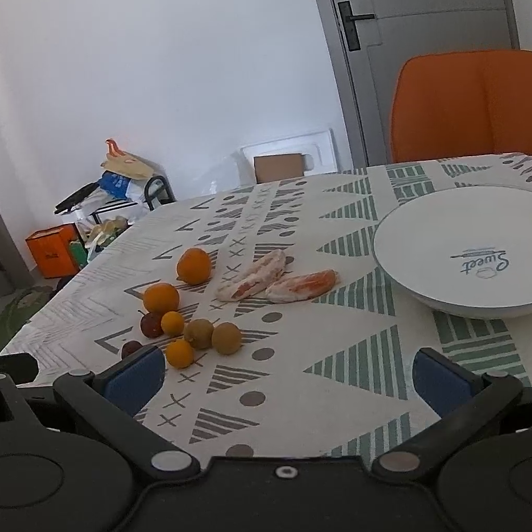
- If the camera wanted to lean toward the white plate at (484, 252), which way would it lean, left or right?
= right
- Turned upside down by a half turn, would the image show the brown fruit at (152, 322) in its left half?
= no
